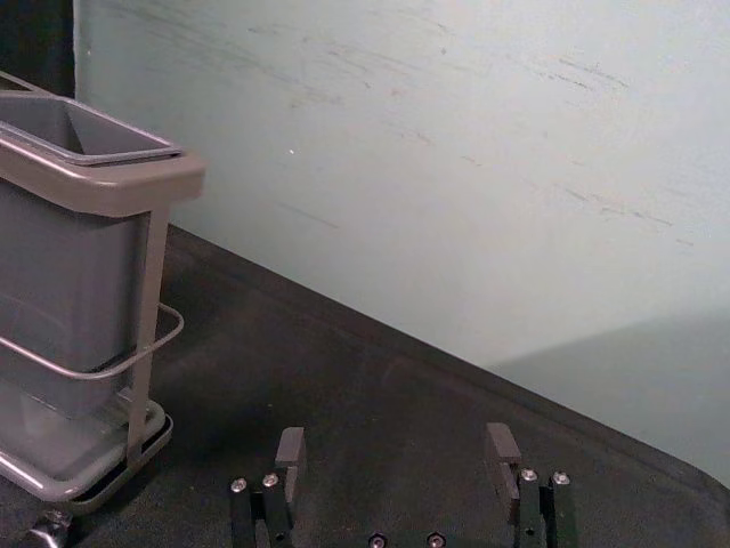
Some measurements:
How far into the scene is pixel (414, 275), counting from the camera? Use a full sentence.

The distance from the camera to pixel (414, 275) is 721 mm.

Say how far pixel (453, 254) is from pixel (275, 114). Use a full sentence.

The real-world distance between pixel (453, 254) and pixel (275, 114) is approximately 350 mm.

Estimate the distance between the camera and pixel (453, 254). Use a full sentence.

Pixel (453, 254) lies at roughly 688 mm from the camera.

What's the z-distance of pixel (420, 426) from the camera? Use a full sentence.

Pixel (420, 426) is at a depth of 325 mm.

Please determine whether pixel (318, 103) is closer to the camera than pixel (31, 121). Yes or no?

No

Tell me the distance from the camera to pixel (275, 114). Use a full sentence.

Pixel (275, 114) is at a depth of 696 mm.

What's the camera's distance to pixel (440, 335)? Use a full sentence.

The depth at pixel (440, 335) is 745 mm.

